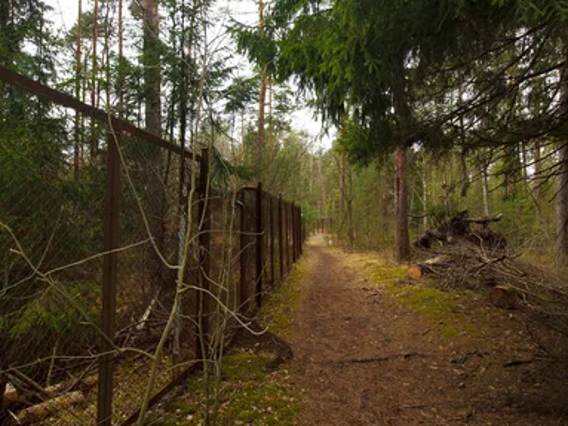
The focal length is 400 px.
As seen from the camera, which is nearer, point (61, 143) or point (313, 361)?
point (61, 143)

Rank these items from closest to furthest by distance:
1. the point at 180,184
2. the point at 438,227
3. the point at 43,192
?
the point at 43,192
the point at 180,184
the point at 438,227

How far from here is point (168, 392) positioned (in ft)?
10.4

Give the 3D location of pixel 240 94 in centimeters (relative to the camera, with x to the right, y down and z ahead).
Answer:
(-77, -212, 706)

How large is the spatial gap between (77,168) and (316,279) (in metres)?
7.87

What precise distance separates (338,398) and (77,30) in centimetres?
1257

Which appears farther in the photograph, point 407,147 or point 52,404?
point 407,147

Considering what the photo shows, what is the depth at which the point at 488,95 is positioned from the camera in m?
3.90

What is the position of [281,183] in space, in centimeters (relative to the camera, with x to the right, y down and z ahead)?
(-7, -66, 875)

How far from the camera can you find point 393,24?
9.03ft

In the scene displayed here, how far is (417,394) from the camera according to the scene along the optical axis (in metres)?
3.50

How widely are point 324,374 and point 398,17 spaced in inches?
124

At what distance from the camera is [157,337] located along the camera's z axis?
3.72 meters

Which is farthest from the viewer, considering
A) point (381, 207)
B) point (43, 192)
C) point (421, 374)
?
point (381, 207)

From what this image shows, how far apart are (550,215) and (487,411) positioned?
14.2 m

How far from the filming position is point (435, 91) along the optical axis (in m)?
4.03

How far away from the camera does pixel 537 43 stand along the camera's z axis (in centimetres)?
355

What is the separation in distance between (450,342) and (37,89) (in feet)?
15.2

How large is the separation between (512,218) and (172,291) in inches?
547

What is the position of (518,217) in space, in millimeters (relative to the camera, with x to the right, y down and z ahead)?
(7949, 135, 13614)

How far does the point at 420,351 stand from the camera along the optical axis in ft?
14.9

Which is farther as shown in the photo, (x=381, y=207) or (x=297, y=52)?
(x=381, y=207)

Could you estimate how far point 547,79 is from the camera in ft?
13.9
